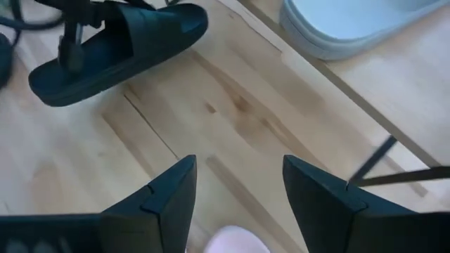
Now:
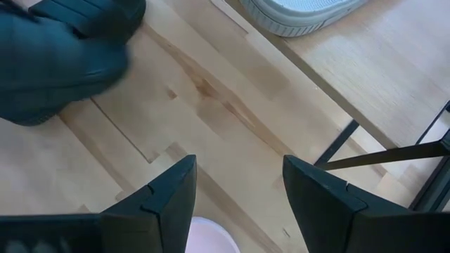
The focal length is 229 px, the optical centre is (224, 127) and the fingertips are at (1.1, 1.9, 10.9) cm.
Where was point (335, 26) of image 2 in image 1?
[374, 50]
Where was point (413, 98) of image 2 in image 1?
out of view
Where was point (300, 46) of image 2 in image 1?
[339, 67]
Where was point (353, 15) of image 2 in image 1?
[391, 40]
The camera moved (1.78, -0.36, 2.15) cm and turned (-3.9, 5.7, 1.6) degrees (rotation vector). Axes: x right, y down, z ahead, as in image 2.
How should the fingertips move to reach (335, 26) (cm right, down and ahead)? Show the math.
In image 1: (374, 50)
Lens distortion: small
With the camera's turn undone = (374, 50) rotated by (3.9, -5.7, -1.6) degrees = (344, 33)
Disparity in x = 344 - 335 = 9 px, too small to triangulate
Estimated depth ≈ 18.8 cm
Right of the camera ≈ 9.3 cm
Down from the camera ≈ -8.4 cm
Offset = (right, down, depth) - fingertips = (9.3, -8.4, 18.8) - (1.1, 1.9, 10.9) = (8.2, -10.3, 7.9) cm
Would the fingertips close on that exact spot? no
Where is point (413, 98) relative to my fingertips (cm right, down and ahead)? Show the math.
In image 1: out of view, so can't triangulate
Estimated depth ≈ 18.0 cm
Right of the camera ≈ 15.1 cm
Down from the camera ≈ -2.3 cm
Offset = (right, down, depth) - fingertips = (15.1, -2.3, 18.0) - (1.1, 1.9, 10.9) = (14.0, -4.2, 7.1) cm
Would the fingertips close on that exact spot? no
